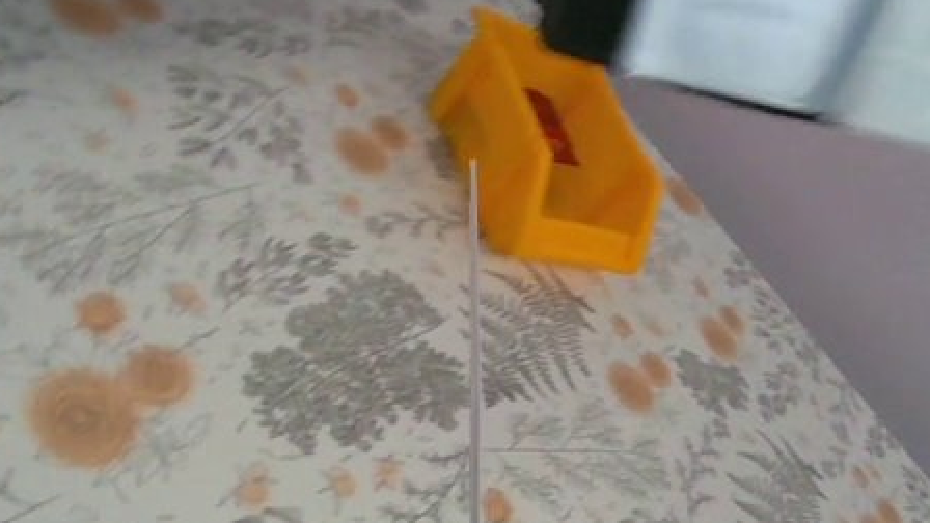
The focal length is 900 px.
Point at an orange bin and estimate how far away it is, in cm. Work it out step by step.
Location: (524, 106)
Edge pixels: (476, 11), (604, 267)
Span in pixels = sqrt((604 - 476)**2 + (267 - 11)**2) = 286 px
Actual span ~ 19.8 cm
Distance from the camera = focal length * actual span / span in pixels = 900 * 19.8 / 286 = 62.3 cm
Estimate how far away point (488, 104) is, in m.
0.61
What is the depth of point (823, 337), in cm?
89.6
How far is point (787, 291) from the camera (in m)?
0.90
